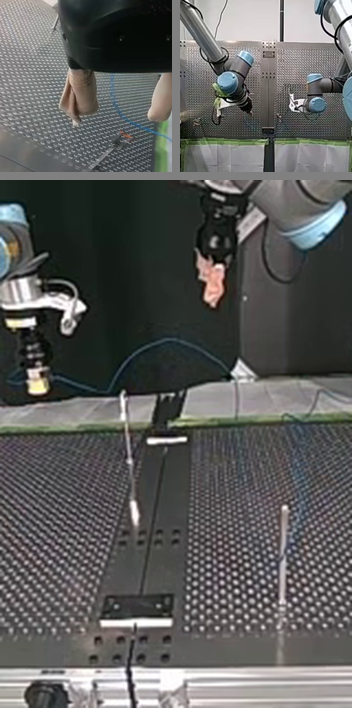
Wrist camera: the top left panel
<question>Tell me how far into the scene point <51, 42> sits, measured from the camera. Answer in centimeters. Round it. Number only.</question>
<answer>85</answer>
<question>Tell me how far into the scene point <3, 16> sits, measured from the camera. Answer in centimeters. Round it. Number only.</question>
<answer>83</answer>
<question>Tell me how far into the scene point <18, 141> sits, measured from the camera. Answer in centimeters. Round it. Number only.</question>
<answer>54</answer>
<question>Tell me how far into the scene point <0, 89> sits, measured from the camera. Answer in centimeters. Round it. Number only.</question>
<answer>62</answer>
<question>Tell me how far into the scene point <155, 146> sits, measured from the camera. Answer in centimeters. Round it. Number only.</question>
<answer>72</answer>
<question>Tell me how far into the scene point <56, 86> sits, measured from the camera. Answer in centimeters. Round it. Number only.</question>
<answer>71</answer>
